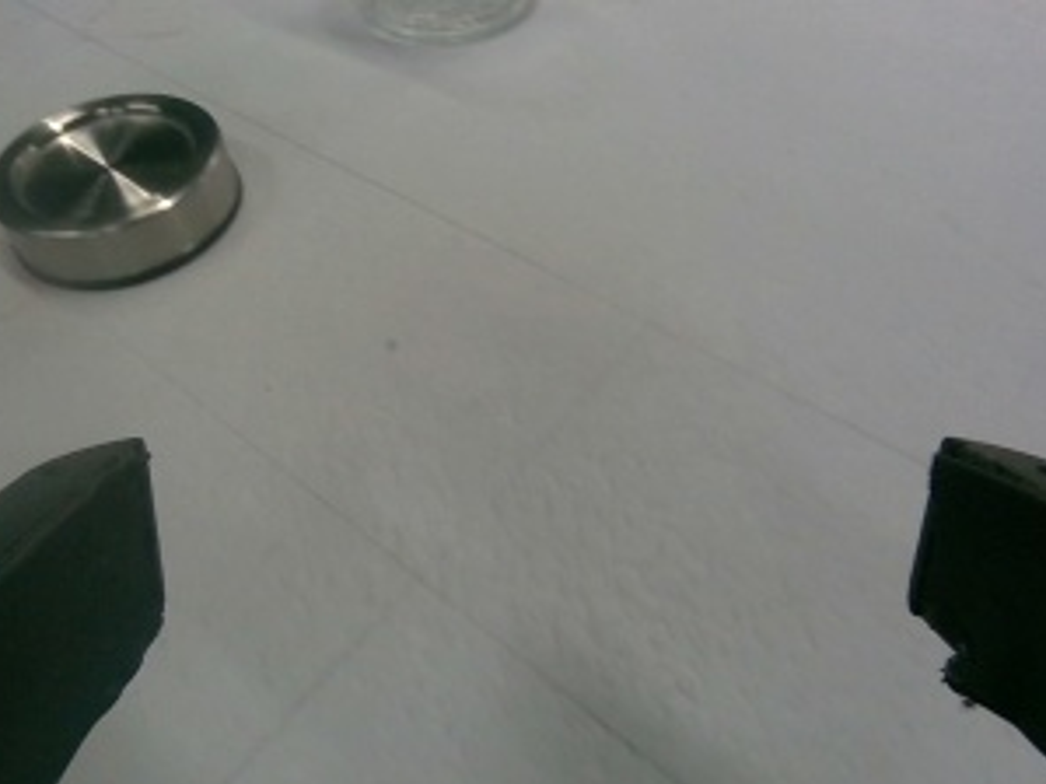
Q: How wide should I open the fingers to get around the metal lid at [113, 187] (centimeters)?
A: Close to 6.6 cm.
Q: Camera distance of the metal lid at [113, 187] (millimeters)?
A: The depth is 228 mm.
